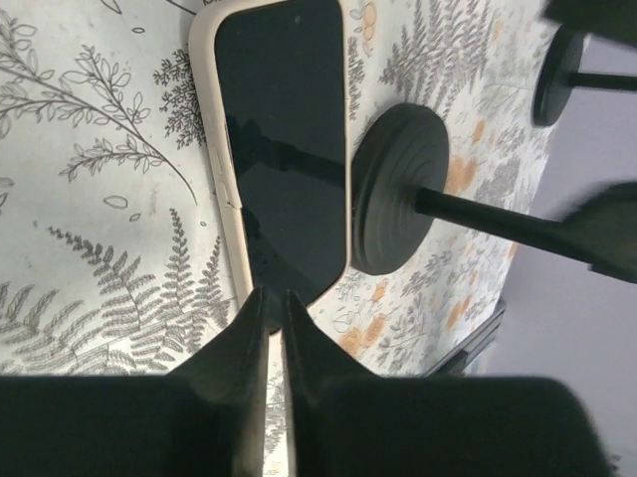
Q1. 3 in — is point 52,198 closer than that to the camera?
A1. no

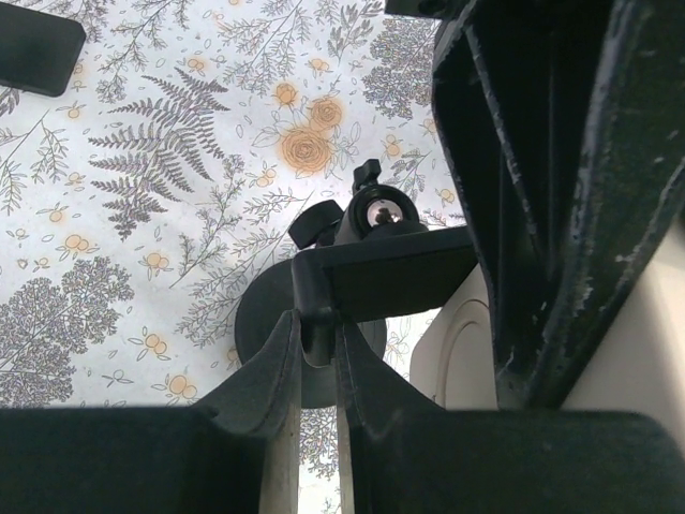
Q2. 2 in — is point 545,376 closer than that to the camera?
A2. no

